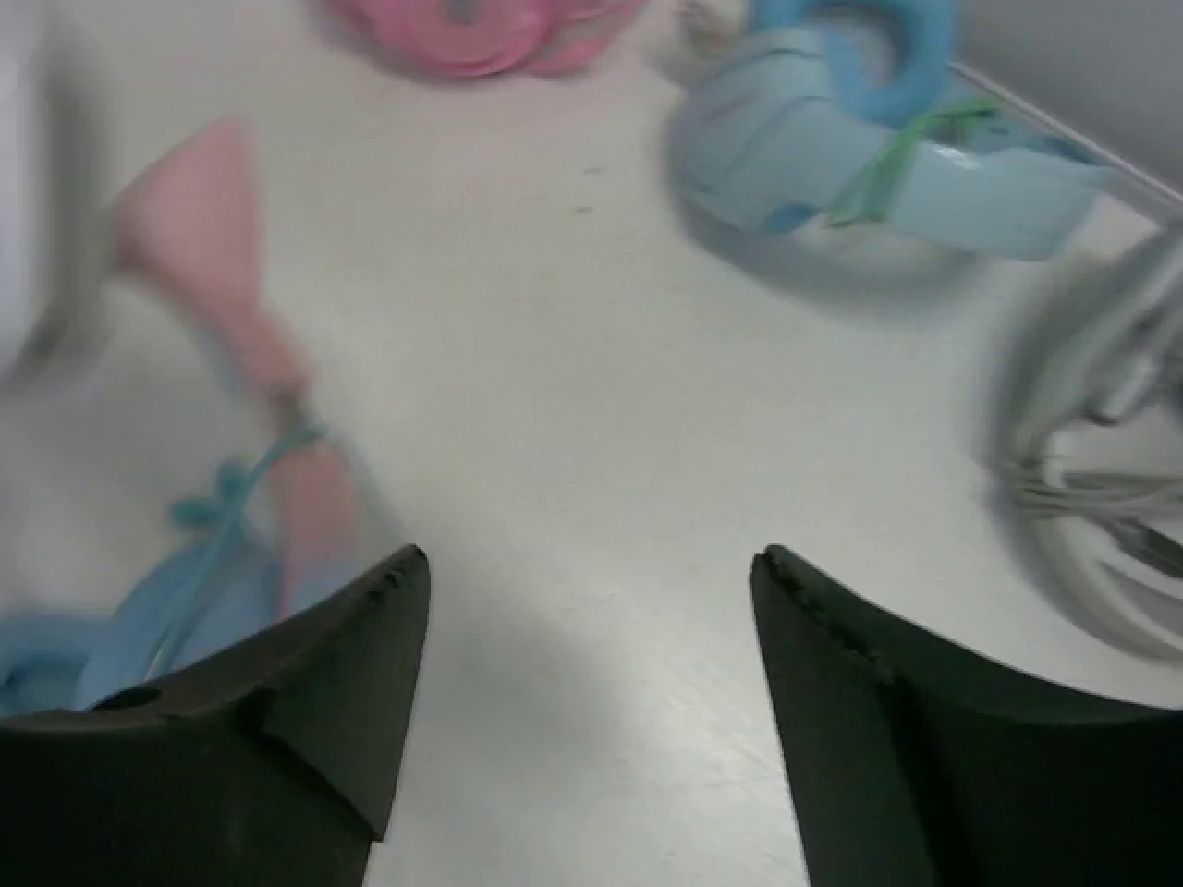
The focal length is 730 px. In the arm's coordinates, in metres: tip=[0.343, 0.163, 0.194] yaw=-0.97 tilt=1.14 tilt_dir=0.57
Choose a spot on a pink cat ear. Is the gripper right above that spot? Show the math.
Pink cat ear: pixel (187, 217)
Going straight down, the gripper lands at: (568, 626)
Gap right in the image ≈ -0.107 m
Gap up in the image ≈ 0.097 m
Image right, in the arm's axes = (cos(yaw), sin(yaw)) = (cos(-0.97), sin(-0.97)) = (0.565, -0.825)
Image up, in the arm's axes = (-sin(yaw), cos(yaw)) = (0.825, 0.565)
Move = gap right × image right + gap up × image up = -0.107 × (0.565, -0.825) + 0.097 × (0.825, 0.565) = (0.020, 0.143) m
Goal = tip + move = (0.343, 0.163) + (0.020, 0.143) = (0.363, 0.306) m
Distance to move = √(0.020² + 0.143²) = 0.144 m
Lined up (within 0.02 m)? 0.144 ≥ 0.02, so no
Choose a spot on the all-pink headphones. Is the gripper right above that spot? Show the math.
All-pink headphones: pixel (463, 37)
Going straight down, the gripper lands at: (568, 626)
Gap right in the image ≈ -0.059 m
Gap up in the image ≈ 0.301 m
Image right, in the arm's axes = (cos(yaw), sin(yaw)) = (cos(-0.97), sin(-0.97)) = (0.565, -0.825)
Image up, in the arm's axes = (-sin(yaw), cos(yaw)) = (0.825, 0.565)
Move = gap right × image right + gap up × image up = -0.059 × (0.565, -0.825) + 0.301 × (0.825, 0.565) = (0.215, 0.219) m
Goal = tip + move = (0.343, 0.163) + (0.215, 0.219) = (0.558, 0.382) m
Distance to move = √(0.215² + 0.219²) = 0.307 m
Lined up (within 0.02 m)? 0.307 ≥ 0.02, so no
